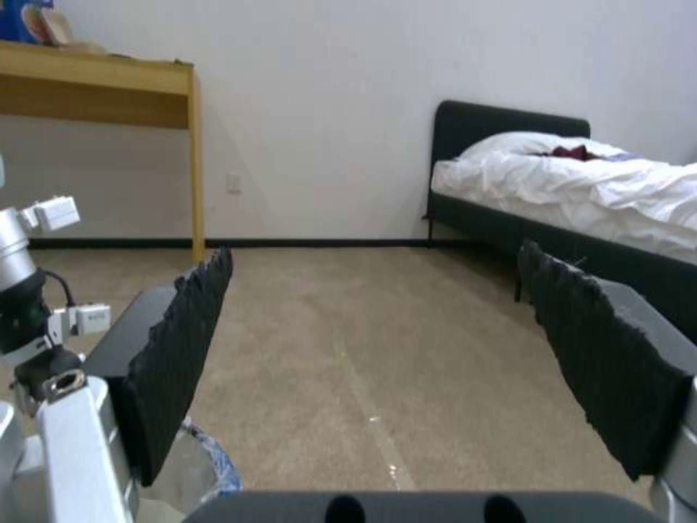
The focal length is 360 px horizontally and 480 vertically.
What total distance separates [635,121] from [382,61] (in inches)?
100.57

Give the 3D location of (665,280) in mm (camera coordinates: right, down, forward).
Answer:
(1077, 51, 1196)

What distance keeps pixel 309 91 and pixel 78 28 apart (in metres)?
1.267

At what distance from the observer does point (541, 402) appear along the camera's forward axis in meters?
1.084

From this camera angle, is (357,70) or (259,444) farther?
(357,70)

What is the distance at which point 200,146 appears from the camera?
206.5 centimetres

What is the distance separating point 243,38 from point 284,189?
725 millimetres

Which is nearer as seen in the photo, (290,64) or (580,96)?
(290,64)

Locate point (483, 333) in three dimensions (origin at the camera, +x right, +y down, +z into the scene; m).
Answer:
(0.565, 0.228, 1.486)

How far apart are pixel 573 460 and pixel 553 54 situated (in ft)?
9.154

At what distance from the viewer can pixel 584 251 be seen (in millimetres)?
1488

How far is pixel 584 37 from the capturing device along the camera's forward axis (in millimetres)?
2913

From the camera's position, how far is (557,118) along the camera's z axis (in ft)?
9.657

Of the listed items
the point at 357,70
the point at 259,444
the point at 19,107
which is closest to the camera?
the point at 259,444

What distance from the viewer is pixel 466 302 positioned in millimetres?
1778

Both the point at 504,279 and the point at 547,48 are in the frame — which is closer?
the point at 504,279

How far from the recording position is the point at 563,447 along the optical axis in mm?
914

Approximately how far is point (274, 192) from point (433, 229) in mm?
1239

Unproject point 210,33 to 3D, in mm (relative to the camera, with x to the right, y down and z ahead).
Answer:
(-821, -1007, 2081)

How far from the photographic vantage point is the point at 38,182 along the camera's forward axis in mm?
1937

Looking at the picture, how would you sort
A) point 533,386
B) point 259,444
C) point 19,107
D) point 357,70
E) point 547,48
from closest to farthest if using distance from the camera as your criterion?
point 259,444, point 533,386, point 19,107, point 357,70, point 547,48

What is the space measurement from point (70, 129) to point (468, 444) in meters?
2.291

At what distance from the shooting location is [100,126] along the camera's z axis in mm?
1972
